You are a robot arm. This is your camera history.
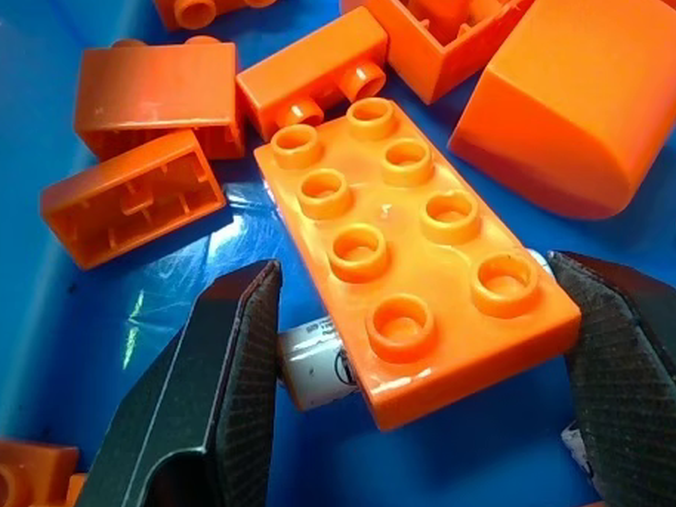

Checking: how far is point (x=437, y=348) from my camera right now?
8.3 cm
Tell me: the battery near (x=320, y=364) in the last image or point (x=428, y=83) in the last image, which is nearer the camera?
The battery near (x=320, y=364) in the last image
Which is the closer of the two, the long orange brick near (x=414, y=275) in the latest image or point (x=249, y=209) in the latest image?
The long orange brick near (x=414, y=275) in the latest image
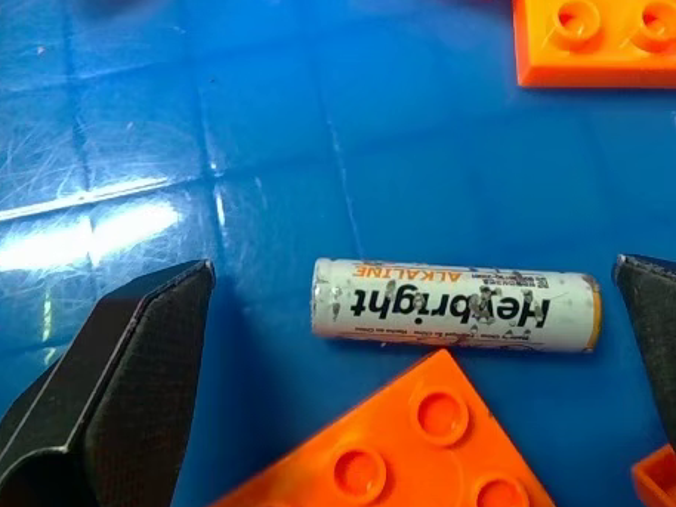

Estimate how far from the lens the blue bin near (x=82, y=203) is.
11.2 cm
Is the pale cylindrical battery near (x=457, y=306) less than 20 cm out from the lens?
Yep
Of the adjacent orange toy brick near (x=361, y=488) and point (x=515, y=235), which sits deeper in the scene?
Point (x=515, y=235)
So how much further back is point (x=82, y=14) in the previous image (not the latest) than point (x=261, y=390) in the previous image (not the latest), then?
4.0 cm
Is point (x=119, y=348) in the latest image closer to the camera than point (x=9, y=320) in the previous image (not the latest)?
Yep
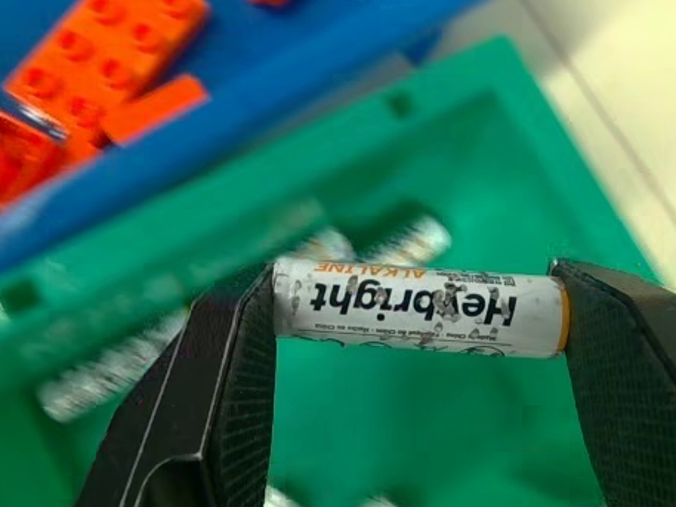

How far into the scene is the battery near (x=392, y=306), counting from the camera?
9.5 cm
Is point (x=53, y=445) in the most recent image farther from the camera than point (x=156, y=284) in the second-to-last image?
Yep
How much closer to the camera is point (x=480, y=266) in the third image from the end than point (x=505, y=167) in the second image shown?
2.8 cm
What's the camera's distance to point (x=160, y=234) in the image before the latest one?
11.1 cm
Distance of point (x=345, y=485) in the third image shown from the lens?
17.6 cm
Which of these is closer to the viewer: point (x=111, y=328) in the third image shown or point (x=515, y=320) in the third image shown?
Point (x=515, y=320) in the third image shown
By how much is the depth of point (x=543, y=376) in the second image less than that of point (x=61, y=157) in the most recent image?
6.7 cm
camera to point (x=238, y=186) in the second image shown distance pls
11.4 cm
